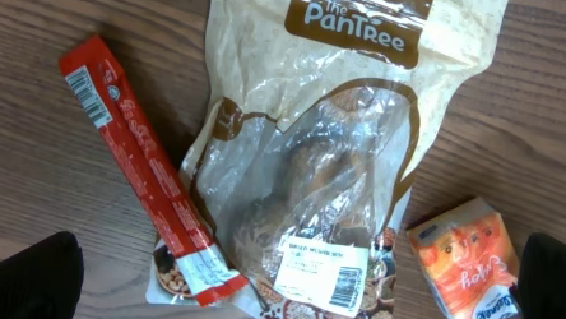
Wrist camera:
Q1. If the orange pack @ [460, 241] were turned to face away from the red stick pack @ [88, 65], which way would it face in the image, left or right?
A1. Right.

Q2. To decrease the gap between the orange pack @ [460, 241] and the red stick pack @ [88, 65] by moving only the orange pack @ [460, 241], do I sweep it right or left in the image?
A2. Left.

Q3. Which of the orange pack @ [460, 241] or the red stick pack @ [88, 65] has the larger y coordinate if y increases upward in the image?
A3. The red stick pack.

